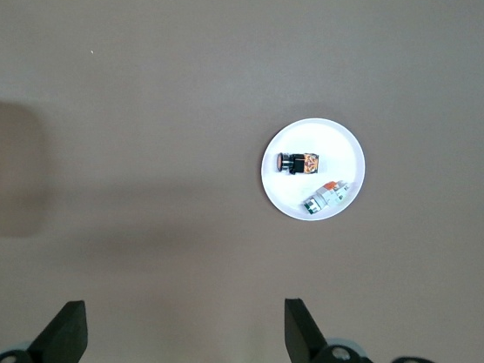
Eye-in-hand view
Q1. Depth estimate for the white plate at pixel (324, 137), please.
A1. 60.7cm.

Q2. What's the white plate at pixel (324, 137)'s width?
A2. 18.5cm.

